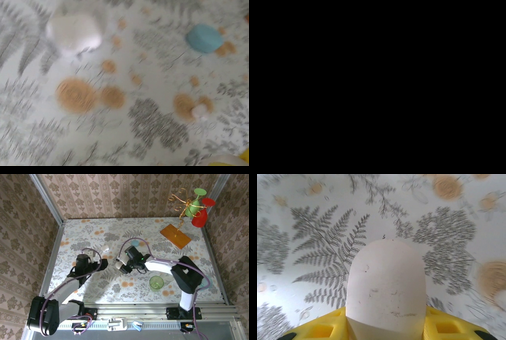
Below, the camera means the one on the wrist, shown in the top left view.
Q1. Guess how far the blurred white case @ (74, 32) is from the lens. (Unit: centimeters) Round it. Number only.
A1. 20

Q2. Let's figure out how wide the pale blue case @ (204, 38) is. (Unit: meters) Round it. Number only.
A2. 0.05

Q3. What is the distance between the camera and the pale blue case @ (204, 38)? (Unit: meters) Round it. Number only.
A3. 0.29

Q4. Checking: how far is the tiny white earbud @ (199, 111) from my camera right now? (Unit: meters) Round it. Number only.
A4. 0.25

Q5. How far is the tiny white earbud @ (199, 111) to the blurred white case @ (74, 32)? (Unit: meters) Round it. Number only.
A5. 0.18

